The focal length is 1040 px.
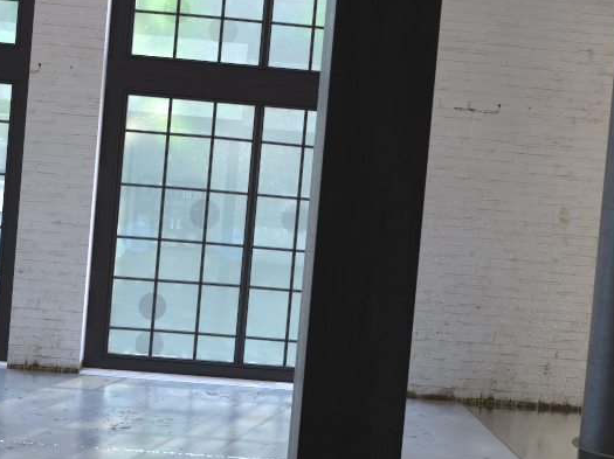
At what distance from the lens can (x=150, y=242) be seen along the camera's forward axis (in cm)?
828

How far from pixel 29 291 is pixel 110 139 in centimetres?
134

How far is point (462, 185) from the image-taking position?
26.7ft

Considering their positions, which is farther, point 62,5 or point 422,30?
point 62,5

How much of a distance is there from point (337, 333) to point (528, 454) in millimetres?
5518

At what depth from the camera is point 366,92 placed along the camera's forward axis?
1.55 meters

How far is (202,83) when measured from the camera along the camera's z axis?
817cm

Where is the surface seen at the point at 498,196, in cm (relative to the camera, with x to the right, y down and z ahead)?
(150, -26, 818)

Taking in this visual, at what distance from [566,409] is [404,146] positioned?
7198mm

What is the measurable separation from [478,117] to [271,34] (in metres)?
1.76

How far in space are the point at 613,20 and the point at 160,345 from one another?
440 centimetres

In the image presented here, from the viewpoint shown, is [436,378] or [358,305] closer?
[358,305]

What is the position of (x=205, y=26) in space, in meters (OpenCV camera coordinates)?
(-0.81, -1.62, 8.22)

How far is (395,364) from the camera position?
1.57m

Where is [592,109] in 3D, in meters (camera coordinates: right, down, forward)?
(2.23, -0.95, 8.20)

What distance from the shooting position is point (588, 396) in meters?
7.08

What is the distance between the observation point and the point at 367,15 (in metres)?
1.54

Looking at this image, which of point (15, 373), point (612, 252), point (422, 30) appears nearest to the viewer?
point (422, 30)

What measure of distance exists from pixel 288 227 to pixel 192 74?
144 centimetres

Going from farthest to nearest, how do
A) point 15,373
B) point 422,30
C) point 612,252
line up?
point 15,373 > point 612,252 > point 422,30

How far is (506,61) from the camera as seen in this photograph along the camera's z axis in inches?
320

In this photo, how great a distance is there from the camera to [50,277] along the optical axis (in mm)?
7906
